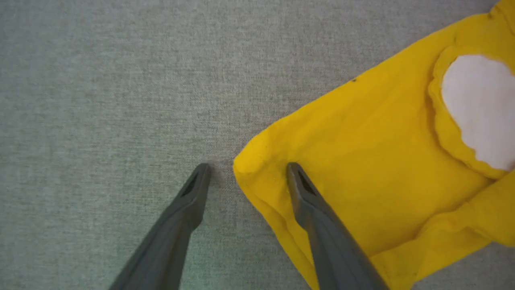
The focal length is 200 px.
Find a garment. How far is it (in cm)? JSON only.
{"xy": [421, 199], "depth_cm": 10.5}
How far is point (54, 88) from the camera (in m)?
0.110
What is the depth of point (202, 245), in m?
0.097
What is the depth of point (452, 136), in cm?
10.5
